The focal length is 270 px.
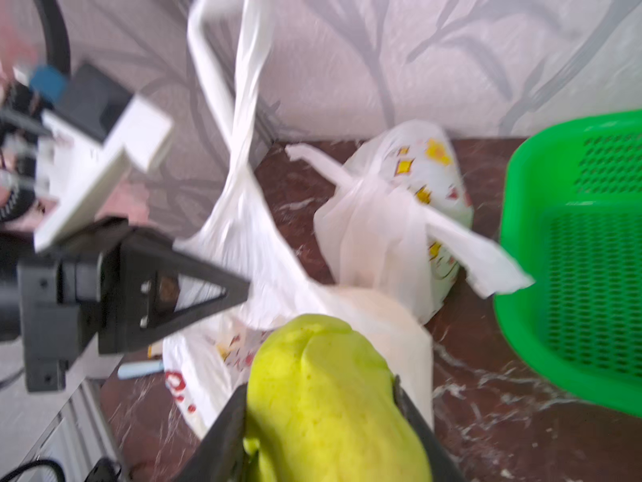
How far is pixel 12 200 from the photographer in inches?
5.37

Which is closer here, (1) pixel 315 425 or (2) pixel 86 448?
(1) pixel 315 425

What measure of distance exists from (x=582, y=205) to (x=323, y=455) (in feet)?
1.399

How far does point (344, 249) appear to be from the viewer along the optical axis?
13.88 inches

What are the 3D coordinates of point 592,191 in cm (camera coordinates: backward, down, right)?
(-32.5, -5.4, 32.1)

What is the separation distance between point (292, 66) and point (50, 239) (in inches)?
22.74

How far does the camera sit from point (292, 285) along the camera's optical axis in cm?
18.4

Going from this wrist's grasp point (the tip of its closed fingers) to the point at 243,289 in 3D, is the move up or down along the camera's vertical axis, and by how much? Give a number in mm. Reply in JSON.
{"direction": "up", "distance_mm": 19}

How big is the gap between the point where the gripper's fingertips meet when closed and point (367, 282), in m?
0.244

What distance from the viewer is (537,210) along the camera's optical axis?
33.4cm

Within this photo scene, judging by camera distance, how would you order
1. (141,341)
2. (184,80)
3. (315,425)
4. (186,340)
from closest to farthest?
(315,425) → (141,341) → (186,340) → (184,80)

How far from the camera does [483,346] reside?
1.011ft

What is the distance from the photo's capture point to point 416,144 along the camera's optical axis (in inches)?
13.22

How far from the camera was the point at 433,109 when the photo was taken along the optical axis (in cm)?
50.4

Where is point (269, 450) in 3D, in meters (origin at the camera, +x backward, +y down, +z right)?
(-0.068, 0.050, -0.013)

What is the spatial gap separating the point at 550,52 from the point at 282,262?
1.467 ft

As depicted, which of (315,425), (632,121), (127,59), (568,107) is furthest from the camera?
(127,59)

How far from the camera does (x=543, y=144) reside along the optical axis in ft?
0.994

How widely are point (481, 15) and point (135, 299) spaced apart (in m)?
0.497

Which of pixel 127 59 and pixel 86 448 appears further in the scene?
pixel 127 59

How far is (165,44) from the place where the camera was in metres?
0.587

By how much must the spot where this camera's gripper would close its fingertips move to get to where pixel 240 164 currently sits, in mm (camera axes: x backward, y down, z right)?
(-55, -90, -44)

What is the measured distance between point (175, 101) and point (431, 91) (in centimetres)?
55.5

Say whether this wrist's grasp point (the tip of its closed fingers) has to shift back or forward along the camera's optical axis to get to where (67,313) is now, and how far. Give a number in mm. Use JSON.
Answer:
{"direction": "forward", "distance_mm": 25}

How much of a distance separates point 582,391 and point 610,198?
248mm

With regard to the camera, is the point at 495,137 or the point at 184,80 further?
the point at 184,80

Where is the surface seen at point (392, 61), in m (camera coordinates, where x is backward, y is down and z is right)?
(-0.472, -0.289, 0.123)
